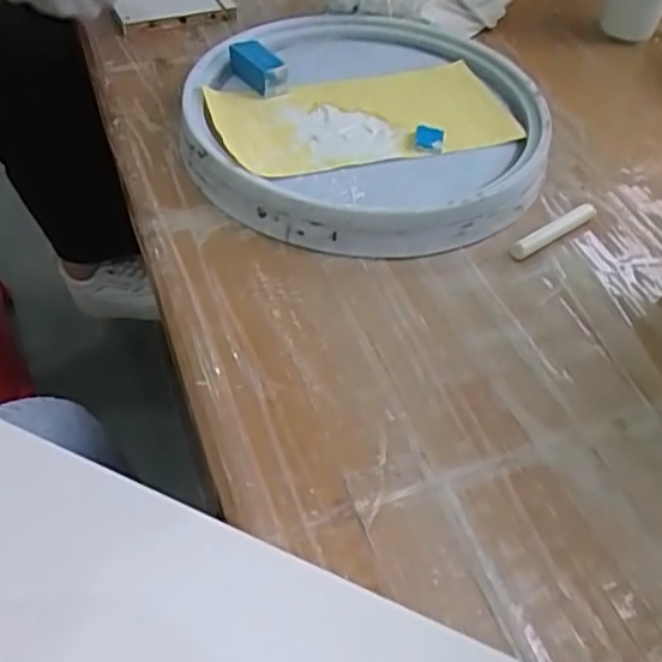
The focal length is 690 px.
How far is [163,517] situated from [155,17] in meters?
0.58

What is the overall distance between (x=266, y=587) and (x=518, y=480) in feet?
0.50

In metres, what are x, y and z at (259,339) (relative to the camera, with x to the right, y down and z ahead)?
(-0.045, 0.006, 0.443)

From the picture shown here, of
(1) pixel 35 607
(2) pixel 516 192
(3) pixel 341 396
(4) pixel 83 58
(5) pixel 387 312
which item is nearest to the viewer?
(1) pixel 35 607

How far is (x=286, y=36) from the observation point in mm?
697

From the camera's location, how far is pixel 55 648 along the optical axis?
0.33 meters

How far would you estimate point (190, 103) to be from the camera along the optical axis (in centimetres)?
60.6

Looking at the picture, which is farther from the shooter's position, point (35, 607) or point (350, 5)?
point (350, 5)

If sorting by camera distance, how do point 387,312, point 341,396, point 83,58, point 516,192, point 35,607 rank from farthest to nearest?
point 83,58, point 516,192, point 387,312, point 341,396, point 35,607

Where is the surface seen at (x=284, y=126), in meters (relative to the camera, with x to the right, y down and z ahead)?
(-0.039, -0.175, 0.595)

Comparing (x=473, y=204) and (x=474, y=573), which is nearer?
(x=474, y=573)

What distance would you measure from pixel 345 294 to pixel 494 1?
462 mm

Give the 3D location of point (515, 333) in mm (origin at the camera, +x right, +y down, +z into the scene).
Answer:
(122, 2, 461)

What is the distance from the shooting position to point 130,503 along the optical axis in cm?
36.1

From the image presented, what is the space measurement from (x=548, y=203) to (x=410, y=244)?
0.451 ft

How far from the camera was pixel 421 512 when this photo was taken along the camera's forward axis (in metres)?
0.37

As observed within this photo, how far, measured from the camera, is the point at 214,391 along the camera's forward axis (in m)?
0.42

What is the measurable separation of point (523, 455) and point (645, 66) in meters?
0.59

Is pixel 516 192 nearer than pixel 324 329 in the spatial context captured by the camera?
No

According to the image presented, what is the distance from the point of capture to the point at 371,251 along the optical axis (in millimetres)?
504

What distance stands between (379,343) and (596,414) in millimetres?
139

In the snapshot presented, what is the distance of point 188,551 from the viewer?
0.34m

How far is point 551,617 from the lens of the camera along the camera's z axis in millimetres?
341
